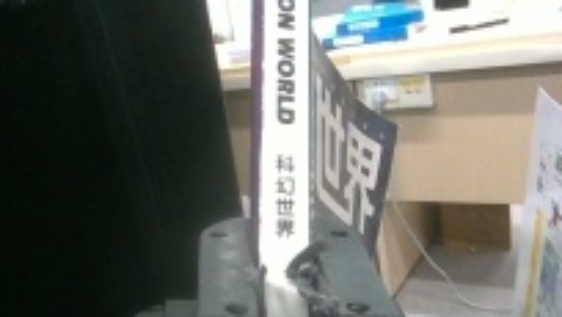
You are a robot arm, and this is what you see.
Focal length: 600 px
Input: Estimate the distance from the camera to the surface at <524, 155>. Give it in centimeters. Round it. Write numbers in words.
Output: One hundred forty-nine centimetres
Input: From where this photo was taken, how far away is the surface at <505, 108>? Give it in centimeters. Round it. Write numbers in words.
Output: One hundred forty-seven centimetres
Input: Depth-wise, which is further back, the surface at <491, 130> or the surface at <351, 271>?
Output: The surface at <491, 130>
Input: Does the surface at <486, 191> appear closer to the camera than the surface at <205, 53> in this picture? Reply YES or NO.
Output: NO
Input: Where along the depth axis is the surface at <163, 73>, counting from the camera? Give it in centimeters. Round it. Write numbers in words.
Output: One hundred thirty-nine centimetres
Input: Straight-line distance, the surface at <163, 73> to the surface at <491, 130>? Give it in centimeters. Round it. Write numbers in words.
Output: Seventy-nine centimetres
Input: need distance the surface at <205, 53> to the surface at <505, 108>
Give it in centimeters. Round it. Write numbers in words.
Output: Seventy-one centimetres
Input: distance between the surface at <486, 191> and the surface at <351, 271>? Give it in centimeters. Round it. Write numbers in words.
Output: One hundred fifty-seven centimetres
